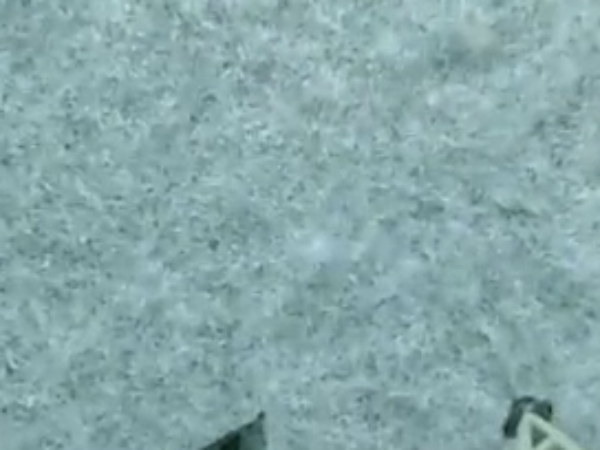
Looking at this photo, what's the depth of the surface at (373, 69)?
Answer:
15.3 centimetres
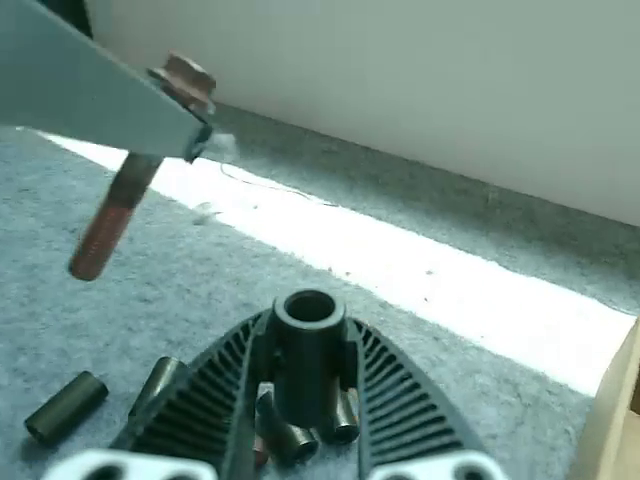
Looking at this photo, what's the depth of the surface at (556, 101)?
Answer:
39.9 centimetres
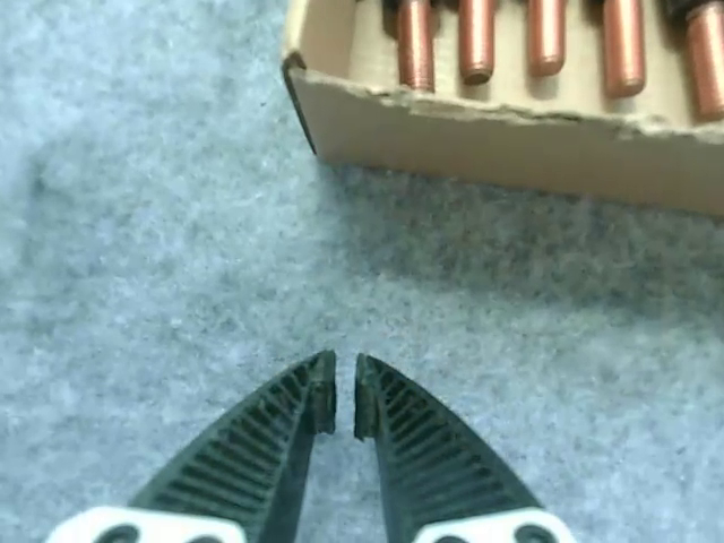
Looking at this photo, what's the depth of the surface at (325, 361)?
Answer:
11.8 centimetres
